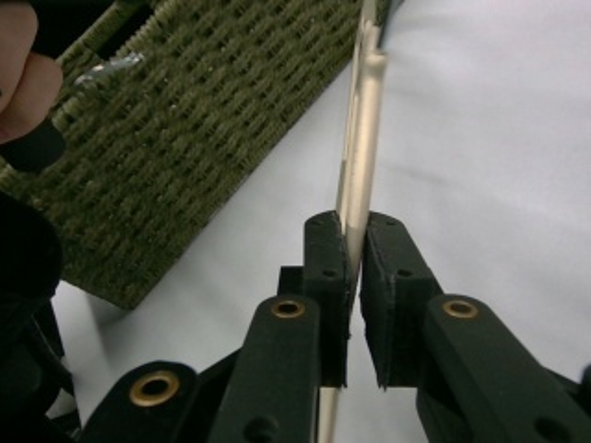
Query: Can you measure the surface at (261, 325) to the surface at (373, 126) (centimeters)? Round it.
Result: Approx. 5 centimeters.
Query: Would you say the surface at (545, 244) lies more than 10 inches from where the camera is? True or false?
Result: False.
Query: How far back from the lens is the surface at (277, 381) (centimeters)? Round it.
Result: Approx. 6 centimeters.
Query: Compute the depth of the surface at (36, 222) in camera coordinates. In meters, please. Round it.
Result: Approx. 0.23 meters.
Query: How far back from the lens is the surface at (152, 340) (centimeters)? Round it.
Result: Approx. 27 centimeters.
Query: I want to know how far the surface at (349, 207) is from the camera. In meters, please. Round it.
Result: Approx. 0.09 meters.
